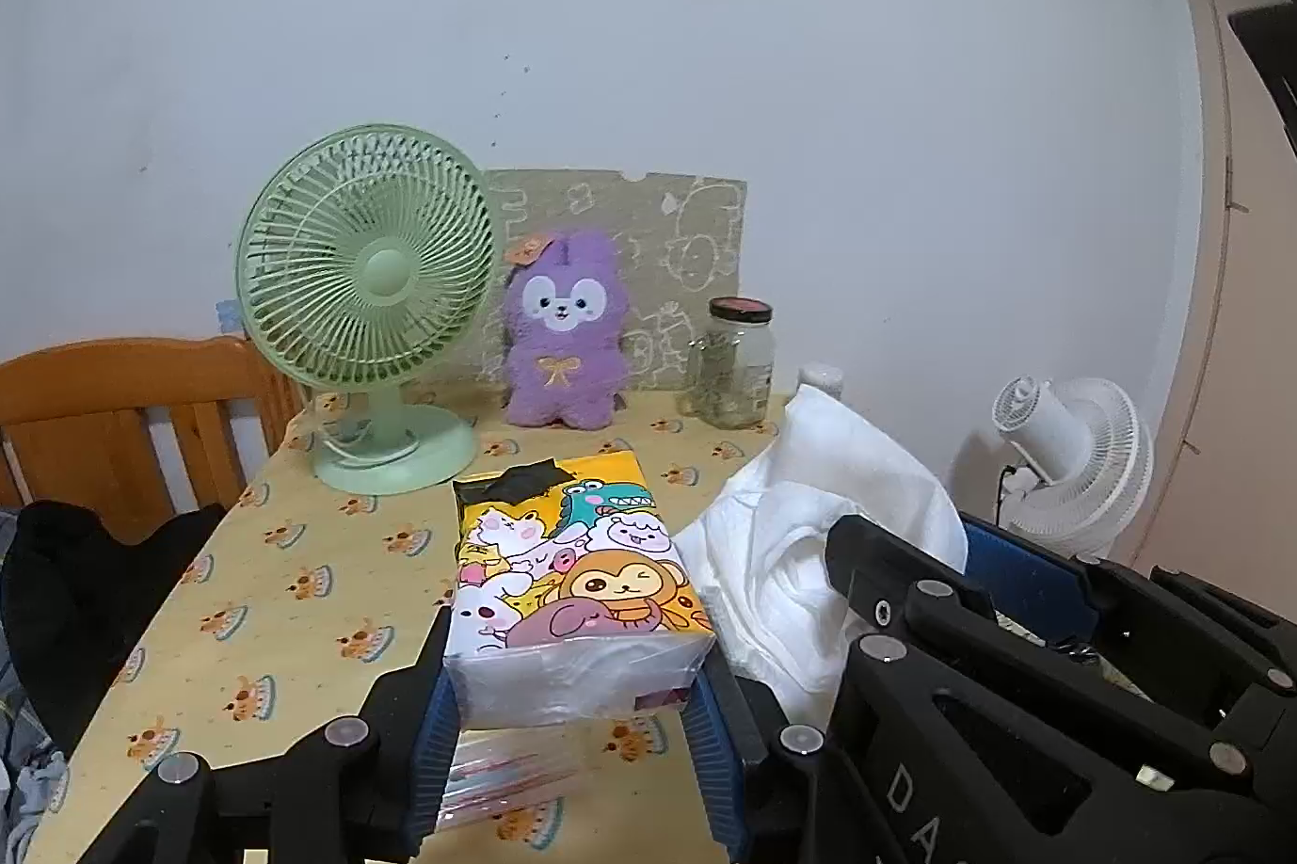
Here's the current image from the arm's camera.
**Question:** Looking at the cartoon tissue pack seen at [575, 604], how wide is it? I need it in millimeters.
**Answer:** 45 mm

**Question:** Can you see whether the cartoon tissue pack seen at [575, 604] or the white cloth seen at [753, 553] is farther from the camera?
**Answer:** The white cloth

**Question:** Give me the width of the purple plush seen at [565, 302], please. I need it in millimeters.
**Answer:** 122 mm

